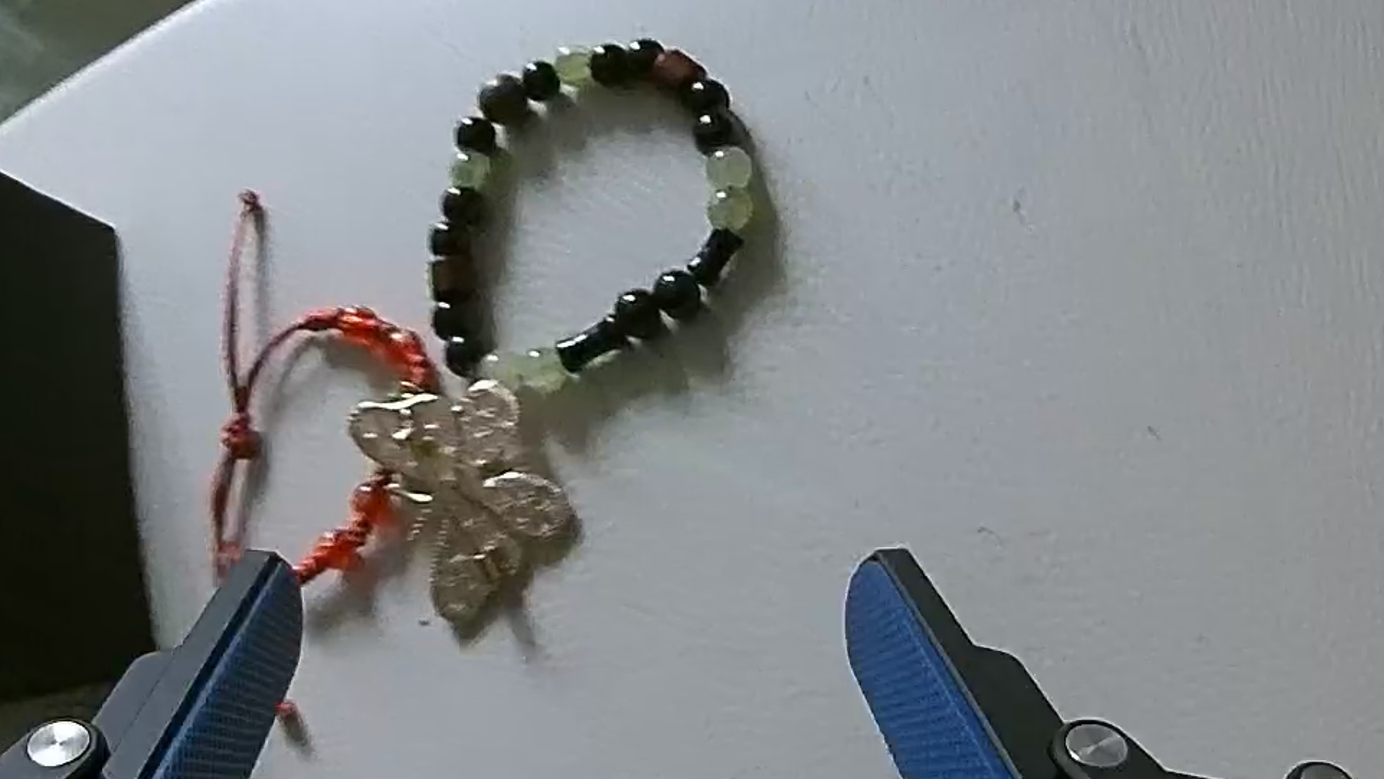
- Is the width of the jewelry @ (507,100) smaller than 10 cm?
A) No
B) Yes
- B)
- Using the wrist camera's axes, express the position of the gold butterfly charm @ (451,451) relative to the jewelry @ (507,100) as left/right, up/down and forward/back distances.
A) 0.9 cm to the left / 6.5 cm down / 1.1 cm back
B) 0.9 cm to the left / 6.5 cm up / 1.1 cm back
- A)
